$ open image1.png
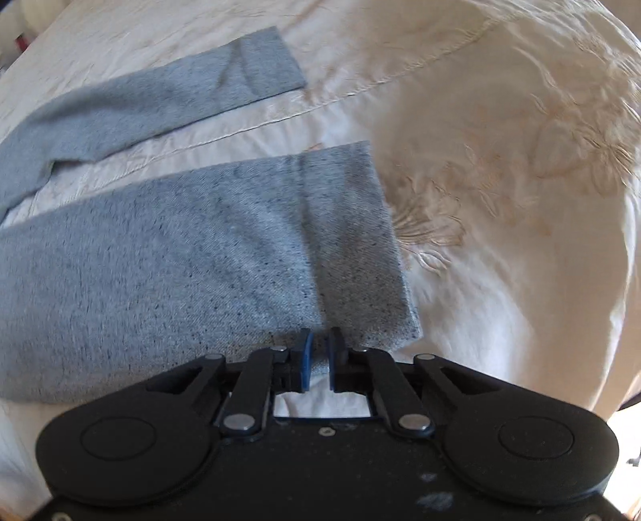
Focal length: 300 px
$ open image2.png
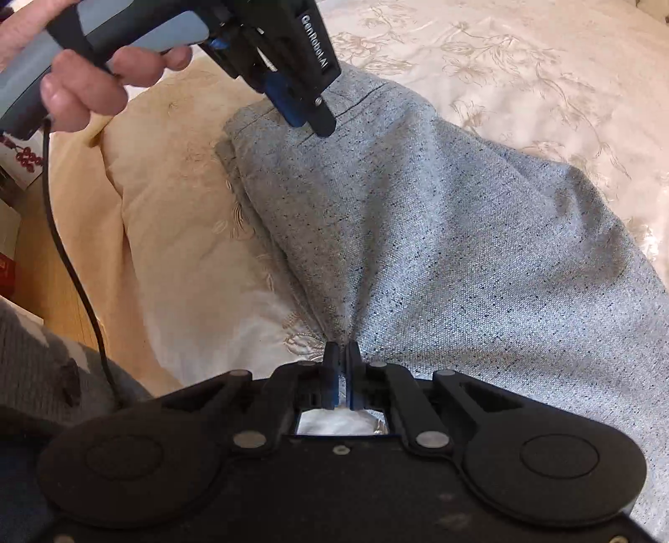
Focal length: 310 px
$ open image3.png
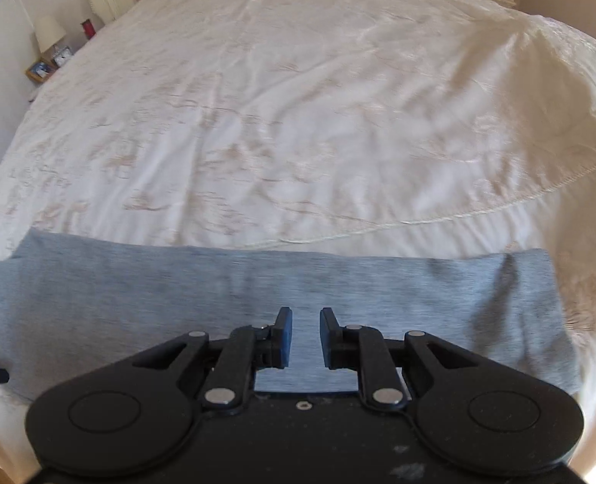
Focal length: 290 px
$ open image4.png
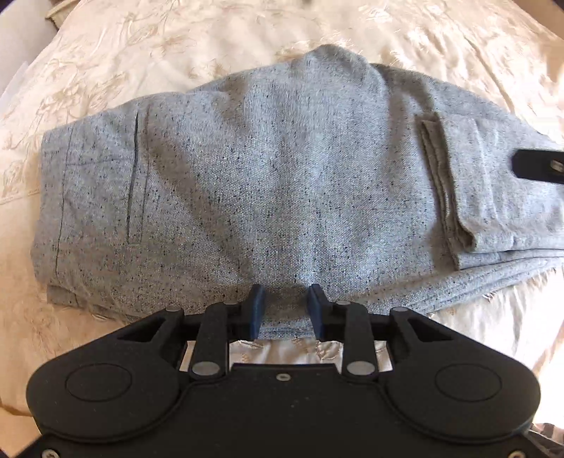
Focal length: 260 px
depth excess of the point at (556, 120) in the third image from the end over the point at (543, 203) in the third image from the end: 4 cm.
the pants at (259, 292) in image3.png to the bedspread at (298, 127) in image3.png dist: 17 cm.
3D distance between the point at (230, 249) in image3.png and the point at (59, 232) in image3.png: 25 cm.
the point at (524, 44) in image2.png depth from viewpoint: 29 cm.
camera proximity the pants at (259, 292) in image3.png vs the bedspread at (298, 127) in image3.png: The pants.
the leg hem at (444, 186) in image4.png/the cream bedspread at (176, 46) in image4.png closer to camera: The leg hem.
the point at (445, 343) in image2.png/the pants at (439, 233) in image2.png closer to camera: The point at (445, 343) in image2.png.
